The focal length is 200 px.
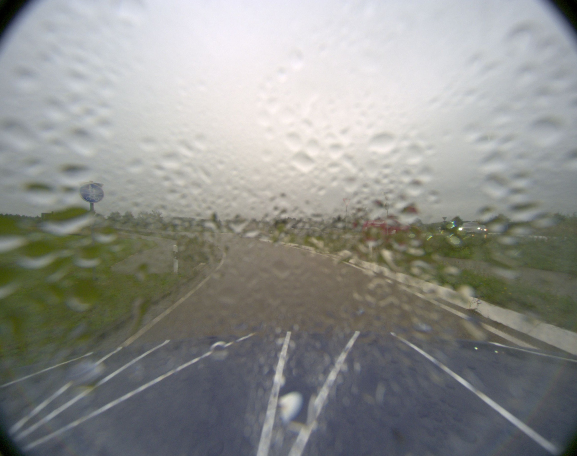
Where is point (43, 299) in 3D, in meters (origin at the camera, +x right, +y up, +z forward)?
(-6.37, -1.78, 5.24)

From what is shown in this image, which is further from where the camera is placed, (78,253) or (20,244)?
(20,244)

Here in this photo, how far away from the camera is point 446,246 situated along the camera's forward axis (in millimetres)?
8824

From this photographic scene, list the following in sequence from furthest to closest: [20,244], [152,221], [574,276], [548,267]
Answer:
[152,221], [20,244], [548,267], [574,276]

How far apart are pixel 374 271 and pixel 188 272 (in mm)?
6701

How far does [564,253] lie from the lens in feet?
18.9

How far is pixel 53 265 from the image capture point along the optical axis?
8.83 metres

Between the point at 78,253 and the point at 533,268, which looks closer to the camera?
the point at 533,268

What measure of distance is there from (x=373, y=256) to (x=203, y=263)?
25.0 feet

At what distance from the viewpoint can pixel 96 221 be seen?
61422 millimetres

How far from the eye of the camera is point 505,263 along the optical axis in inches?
270

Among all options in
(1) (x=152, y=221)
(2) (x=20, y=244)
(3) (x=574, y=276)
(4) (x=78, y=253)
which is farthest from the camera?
(1) (x=152, y=221)

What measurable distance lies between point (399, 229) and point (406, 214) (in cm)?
710

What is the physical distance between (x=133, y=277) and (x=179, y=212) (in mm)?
3109

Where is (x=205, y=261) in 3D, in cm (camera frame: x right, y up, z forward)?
(-408, -150, 980)

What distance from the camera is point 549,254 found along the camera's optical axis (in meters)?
6.56

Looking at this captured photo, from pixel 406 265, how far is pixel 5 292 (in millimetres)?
11679

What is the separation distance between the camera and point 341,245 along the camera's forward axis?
13590mm

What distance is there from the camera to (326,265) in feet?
27.6

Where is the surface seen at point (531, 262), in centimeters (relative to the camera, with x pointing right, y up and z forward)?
(755, -99, 632)

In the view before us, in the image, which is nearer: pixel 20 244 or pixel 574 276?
pixel 574 276

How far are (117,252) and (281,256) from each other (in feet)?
37.2

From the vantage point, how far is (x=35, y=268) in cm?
789
